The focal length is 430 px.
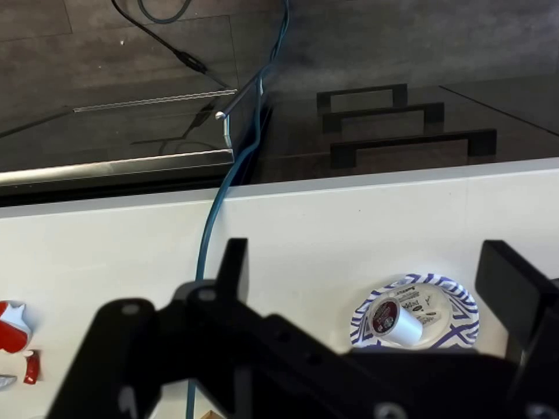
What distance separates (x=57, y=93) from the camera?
1.530 m

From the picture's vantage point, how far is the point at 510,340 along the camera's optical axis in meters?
0.528

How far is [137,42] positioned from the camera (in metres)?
1.454

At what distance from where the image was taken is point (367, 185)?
466mm

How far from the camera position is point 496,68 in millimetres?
1442

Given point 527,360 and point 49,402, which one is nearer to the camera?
point 527,360

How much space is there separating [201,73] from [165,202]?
1.112 metres

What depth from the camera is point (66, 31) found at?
57.18 inches

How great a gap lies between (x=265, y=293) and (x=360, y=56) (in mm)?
1146

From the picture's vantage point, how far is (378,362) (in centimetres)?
9.3

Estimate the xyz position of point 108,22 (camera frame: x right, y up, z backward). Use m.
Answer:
(-0.573, 0.626, -1.438)

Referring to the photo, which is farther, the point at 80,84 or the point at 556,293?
the point at 80,84

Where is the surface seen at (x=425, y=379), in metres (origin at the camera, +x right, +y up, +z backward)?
(0.030, -0.035, -0.087)

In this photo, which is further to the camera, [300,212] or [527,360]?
[300,212]

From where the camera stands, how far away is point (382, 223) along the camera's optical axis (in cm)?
48.0

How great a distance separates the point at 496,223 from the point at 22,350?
61.9 cm

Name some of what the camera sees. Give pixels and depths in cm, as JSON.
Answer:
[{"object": "coffee pod", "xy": [403, 327], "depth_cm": 48.9}]

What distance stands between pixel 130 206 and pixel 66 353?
24.7 cm
